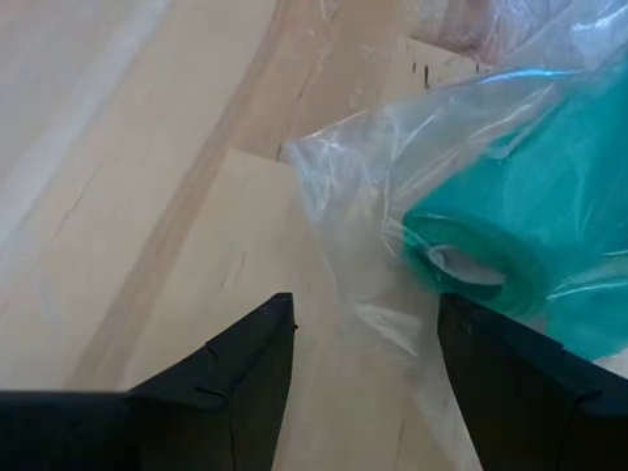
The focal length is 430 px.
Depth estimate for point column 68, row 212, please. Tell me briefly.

Approximately 122 mm.

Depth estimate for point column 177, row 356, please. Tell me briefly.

Approximately 110 mm.

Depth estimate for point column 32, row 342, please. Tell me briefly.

Approximately 105 mm.

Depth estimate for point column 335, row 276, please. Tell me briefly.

Approximately 128 mm.

